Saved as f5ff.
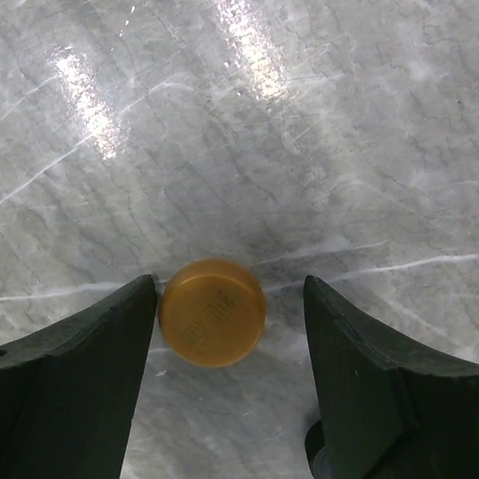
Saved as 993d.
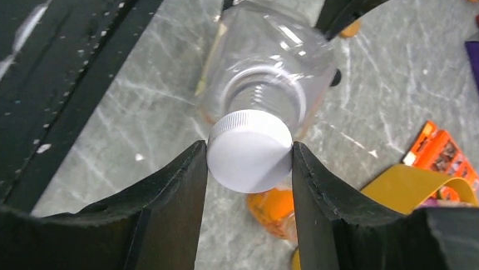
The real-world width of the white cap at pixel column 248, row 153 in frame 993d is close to 3.3 cm.
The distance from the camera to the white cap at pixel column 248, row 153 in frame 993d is 14.4 cm.
